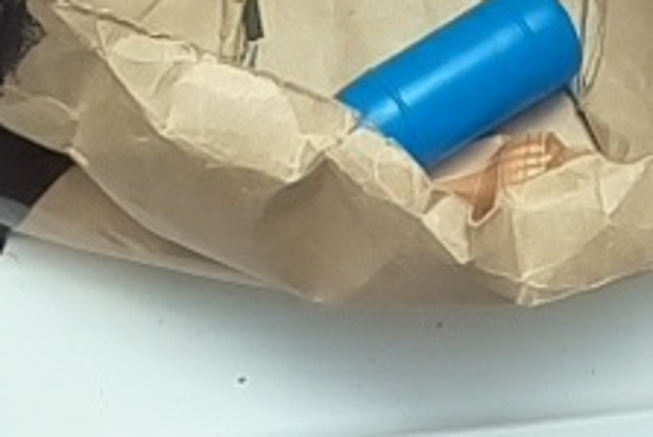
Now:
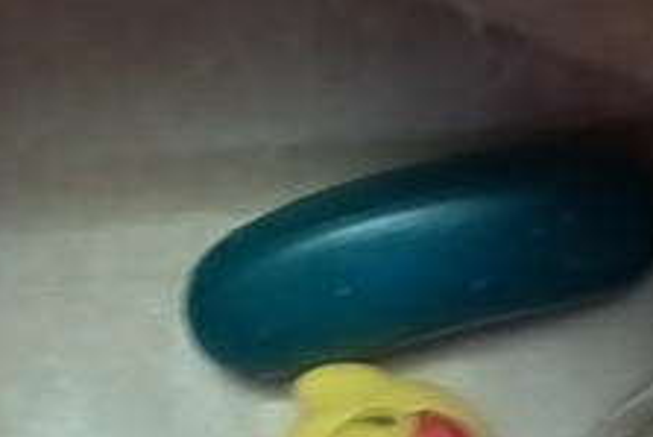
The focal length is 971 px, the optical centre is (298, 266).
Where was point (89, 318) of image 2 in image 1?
out of view
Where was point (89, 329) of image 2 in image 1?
out of view
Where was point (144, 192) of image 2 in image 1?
out of view
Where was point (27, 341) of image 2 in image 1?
out of view
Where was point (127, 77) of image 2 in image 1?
out of view
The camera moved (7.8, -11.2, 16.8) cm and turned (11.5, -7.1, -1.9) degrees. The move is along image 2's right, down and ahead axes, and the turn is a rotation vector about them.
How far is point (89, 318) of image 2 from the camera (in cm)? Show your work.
In image 1: out of view, so can't triangulate
Depth ≈ 16.1 cm
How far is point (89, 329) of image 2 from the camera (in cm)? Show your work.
In image 1: out of view, so can't triangulate
Depth ≈ 16.1 cm
